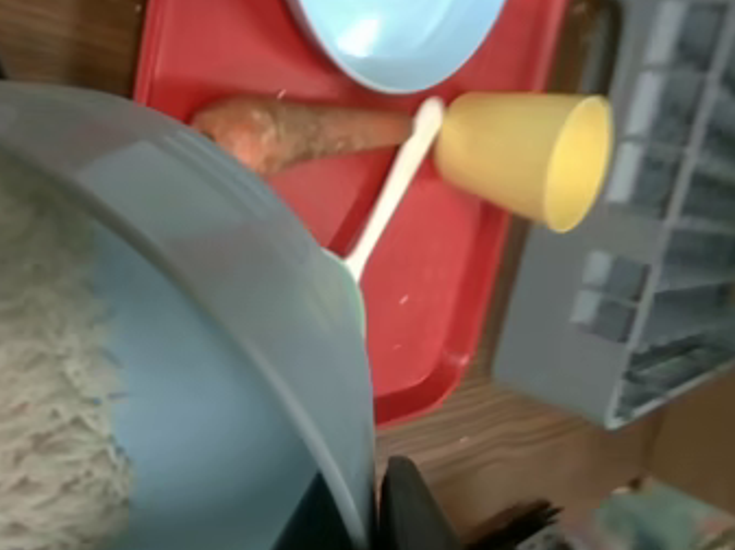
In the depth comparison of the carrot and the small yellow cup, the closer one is the carrot.
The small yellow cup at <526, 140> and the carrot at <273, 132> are 0.154m apart.
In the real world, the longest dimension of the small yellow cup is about 0.100m.
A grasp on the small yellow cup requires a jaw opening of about 0.066m.
